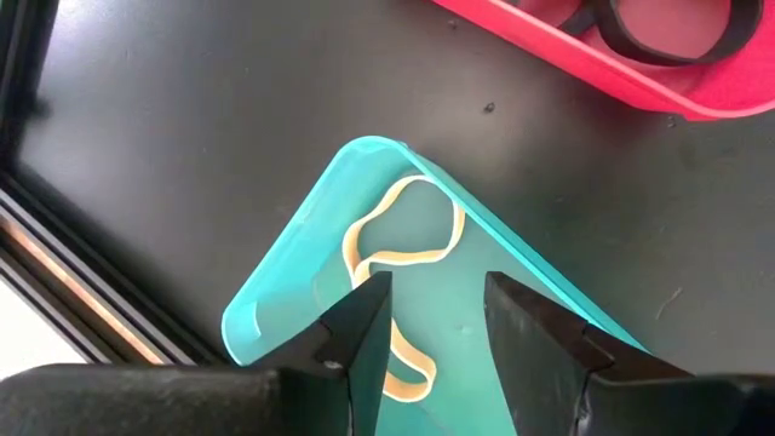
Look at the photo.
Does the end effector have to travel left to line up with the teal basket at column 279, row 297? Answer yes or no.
Yes

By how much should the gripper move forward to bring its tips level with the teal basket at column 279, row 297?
Around 0.088 metres

